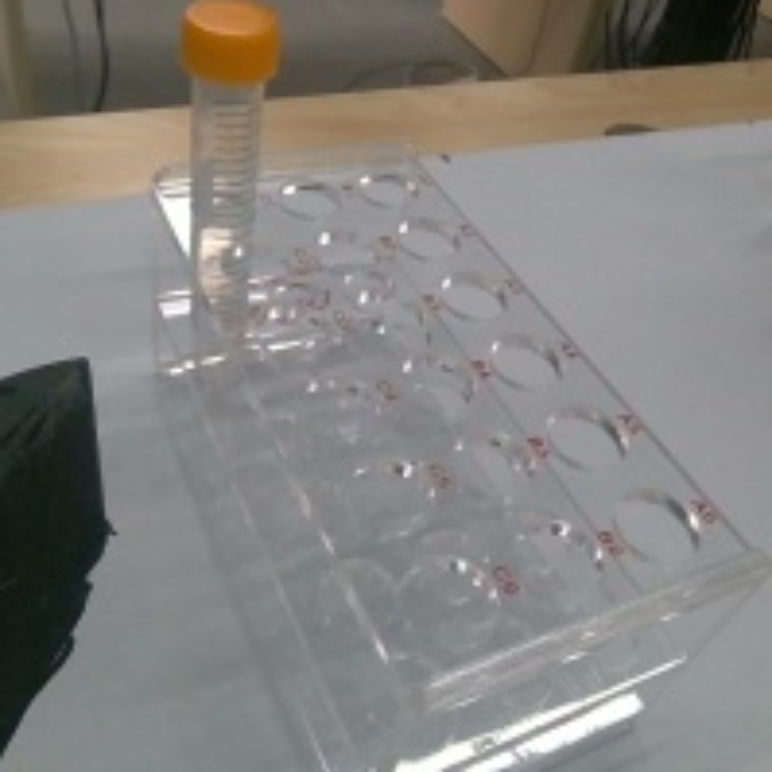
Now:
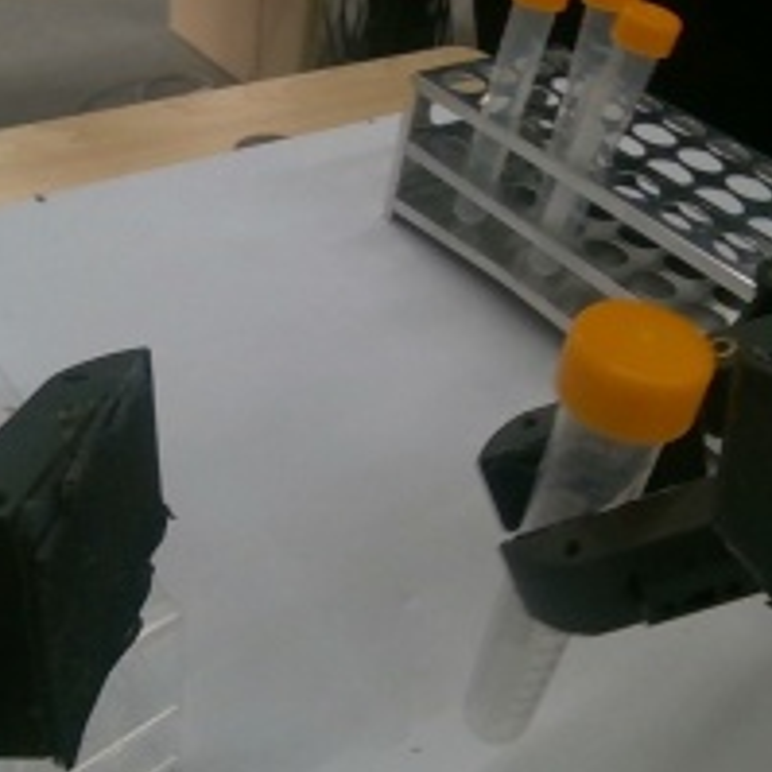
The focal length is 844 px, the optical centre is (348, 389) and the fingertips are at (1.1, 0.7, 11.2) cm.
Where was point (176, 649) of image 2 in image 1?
[733, 604]
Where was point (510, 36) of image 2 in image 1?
out of view
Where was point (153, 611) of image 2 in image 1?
[737, 562]
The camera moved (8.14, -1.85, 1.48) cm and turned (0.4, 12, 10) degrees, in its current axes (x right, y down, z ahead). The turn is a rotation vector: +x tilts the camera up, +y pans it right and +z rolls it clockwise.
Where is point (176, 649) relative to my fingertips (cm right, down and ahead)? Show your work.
In image 1: (733, 604)
Lens distortion: small
Corrected for the turn = (733, 604) rotated by (-0.4, -12, -10) degrees = (565, 544)
Parallax in x = 565 − 176 = 389 px
Pixels from centre = 565 − 348 = 217 px
Depth = (focal length × move right − pixels from centre × move ahead) ÷ parallax = (844 × 8.14 − 217 × 1.48) ÷ 389 = (6870.16 − 321.16) ÷ 389 = 6549 ÷ 389 = 16.8 cm
Right of the camera = (x − centre x) × depth ÷ focal length = (176 − 348) × 16.8 ÷ 844 = -3.4 cm
Down from the camera = (y − centre y) × depth ÷ focal length = (649 − 389) × 16.8 ÷ 844 = 5.2 cm
Offset = (right, down, depth) − fingertips = (-3.4, 5.2, 16.8) − (1.1, 0.7, 11.2) = (-4.5, 4.5, 5.6) cm
Between the fingers? no
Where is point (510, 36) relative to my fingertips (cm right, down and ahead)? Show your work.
In image 1: out of view, so can't triangulate
Estimated depth ≈ 32.7 cm
Right of the camera = (x − centre x) × depth ÷ focal length = (510 − 348) × 32.7 ÷ 844 = 6.3 cm
Down from the camera = (y − centre y) × depth ÷ focal length = (36 − 389) × 32.7 ÷ 844 = -13.7 cm
Offset = (right, down, depth) − fingertips = (6.3, -13.7, 32.7) − (1.1, 0.7, 11.2) = (5.2, -14.4, 21.5) cm
Between the fingers? no
